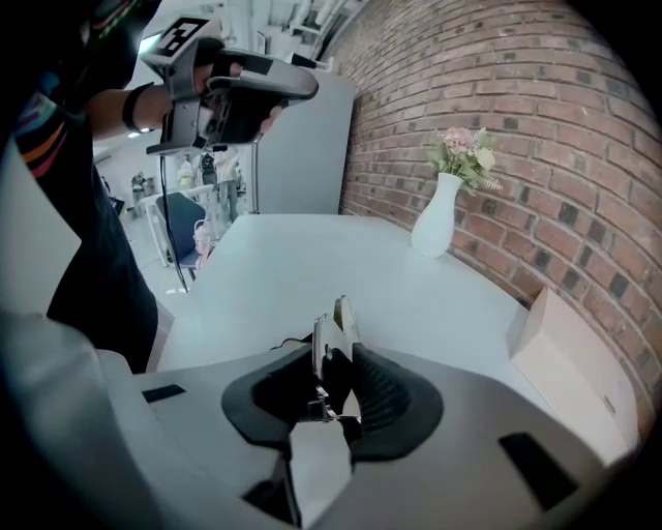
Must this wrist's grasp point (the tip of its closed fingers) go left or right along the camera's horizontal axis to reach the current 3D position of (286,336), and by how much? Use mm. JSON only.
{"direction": "left", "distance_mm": 42}

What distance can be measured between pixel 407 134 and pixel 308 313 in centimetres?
74.3

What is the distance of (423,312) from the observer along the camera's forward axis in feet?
0.668

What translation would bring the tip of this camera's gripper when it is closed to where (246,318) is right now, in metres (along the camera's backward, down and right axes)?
(-0.056, 0.008, -0.093)

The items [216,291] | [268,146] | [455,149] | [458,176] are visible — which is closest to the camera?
[216,291]

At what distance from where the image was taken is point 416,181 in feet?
1.669

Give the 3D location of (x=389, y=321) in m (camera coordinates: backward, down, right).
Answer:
(-0.186, 0.071, 0.071)

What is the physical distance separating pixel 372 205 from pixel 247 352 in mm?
817

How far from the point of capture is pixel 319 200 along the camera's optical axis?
932mm

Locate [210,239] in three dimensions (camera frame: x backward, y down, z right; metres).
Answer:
(-0.856, -0.167, -0.796)

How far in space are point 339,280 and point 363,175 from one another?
795 millimetres

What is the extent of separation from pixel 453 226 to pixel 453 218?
0.060ft

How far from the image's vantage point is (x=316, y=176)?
84.4 centimetres

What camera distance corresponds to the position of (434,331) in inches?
6.84

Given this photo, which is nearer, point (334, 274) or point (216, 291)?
point (216, 291)

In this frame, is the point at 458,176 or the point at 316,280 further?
the point at 458,176

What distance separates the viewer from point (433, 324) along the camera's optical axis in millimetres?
184

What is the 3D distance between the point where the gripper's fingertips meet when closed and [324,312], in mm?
81

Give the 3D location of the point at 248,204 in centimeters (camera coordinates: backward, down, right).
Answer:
(-78.1, -34.1, -47.3)

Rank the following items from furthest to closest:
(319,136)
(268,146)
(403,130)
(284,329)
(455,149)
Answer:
(319,136) → (268,146) → (403,130) → (455,149) → (284,329)

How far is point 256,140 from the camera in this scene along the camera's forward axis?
0.513 ft

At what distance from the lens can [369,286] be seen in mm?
244

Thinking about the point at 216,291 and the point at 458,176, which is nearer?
the point at 216,291

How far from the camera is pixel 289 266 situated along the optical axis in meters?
0.267

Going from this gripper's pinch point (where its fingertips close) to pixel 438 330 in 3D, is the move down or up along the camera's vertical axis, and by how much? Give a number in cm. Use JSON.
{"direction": "down", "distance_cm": 3.3}

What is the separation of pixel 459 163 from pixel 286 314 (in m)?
0.425

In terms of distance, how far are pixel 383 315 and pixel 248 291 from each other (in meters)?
0.185
